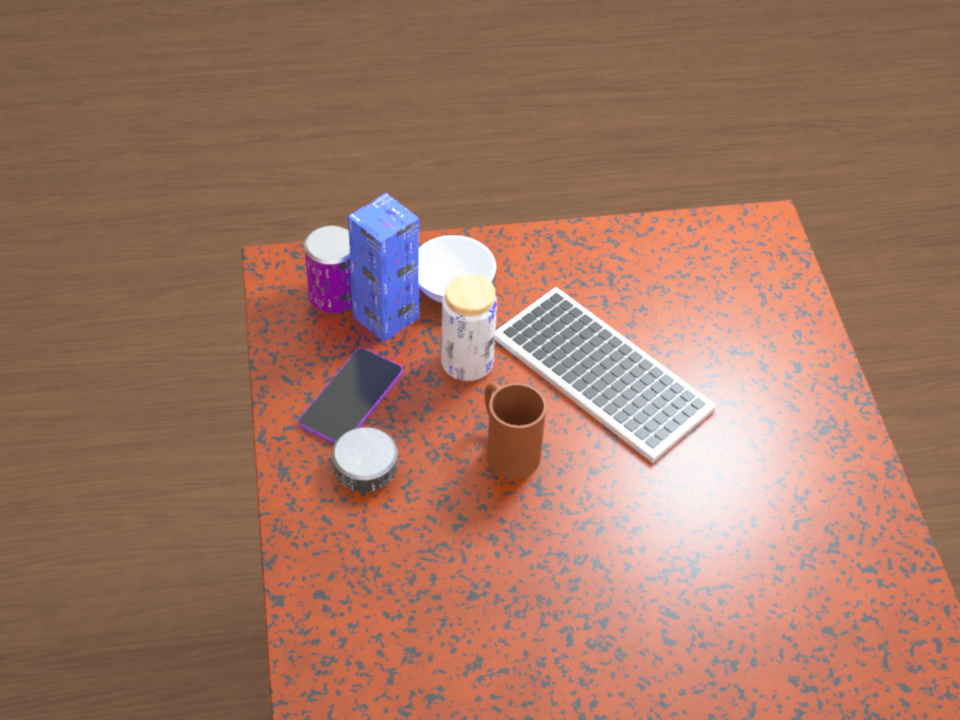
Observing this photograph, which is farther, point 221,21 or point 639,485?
point 221,21

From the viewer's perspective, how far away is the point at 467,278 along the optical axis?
1917mm

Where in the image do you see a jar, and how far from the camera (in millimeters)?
(468,327), 1904 millimeters

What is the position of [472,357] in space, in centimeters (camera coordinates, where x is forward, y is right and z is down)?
(195.2, -1.0, -0.3)

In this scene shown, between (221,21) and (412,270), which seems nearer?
(412,270)

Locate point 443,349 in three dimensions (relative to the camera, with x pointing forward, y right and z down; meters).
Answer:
(1.974, -0.050, -0.014)

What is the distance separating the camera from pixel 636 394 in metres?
1.969

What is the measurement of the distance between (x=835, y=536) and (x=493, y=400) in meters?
0.472

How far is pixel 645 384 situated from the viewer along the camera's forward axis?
1.983m

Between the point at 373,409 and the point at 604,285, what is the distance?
0.408 metres

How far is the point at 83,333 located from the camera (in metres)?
3.115

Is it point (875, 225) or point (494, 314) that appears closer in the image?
point (494, 314)

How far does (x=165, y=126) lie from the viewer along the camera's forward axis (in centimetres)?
355.3

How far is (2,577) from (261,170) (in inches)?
47.24

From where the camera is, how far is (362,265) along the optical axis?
1.958 metres

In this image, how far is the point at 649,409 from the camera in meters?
1.953

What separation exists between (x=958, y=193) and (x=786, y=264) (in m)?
1.520

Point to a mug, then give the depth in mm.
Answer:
(511, 441), 1832 mm

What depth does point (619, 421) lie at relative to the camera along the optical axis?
1938 millimetres
